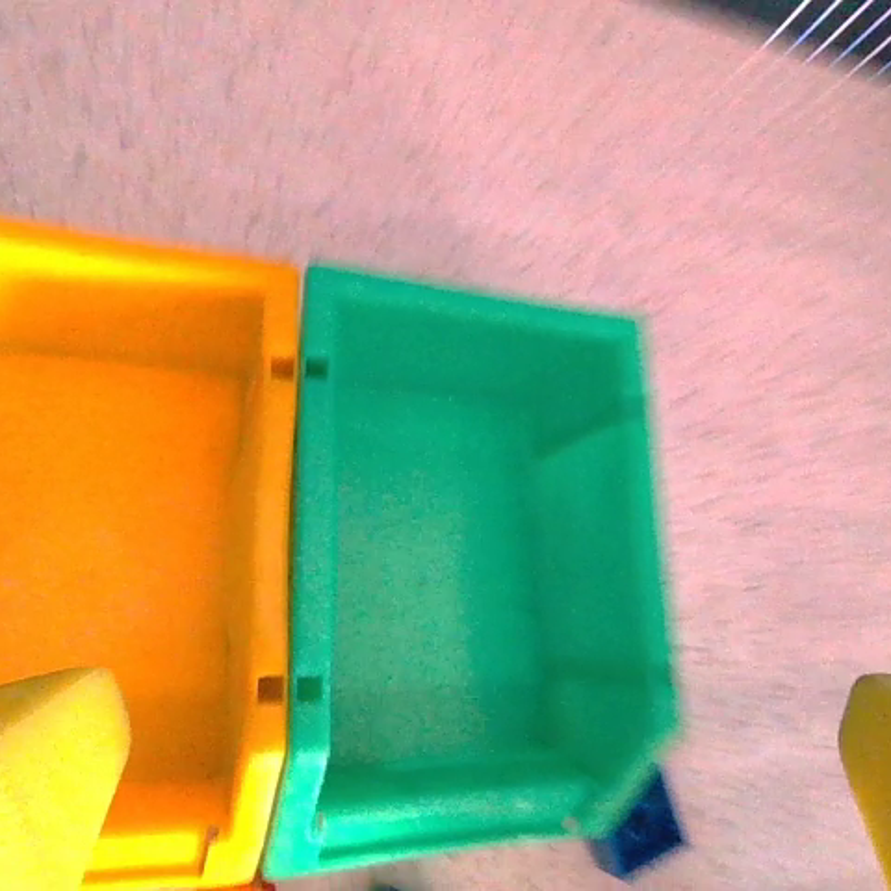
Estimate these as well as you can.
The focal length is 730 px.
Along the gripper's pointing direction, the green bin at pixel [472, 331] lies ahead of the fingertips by 17 cm.
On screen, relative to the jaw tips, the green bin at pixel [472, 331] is higher.
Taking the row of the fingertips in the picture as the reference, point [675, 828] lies below it.
